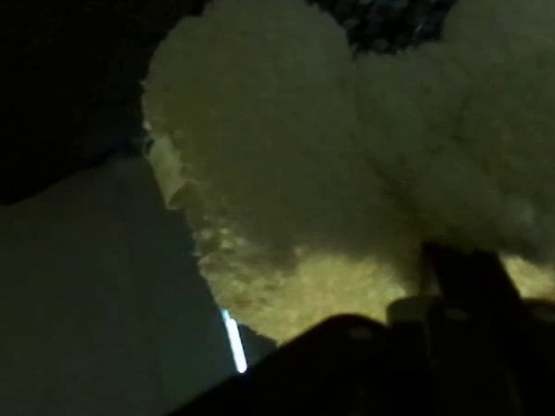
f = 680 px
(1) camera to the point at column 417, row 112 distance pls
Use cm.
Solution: about 15.6cm
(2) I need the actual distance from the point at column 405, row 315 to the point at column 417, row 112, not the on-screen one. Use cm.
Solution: about 4.9cm
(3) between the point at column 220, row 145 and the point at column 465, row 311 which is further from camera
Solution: the point at column 220, row 145
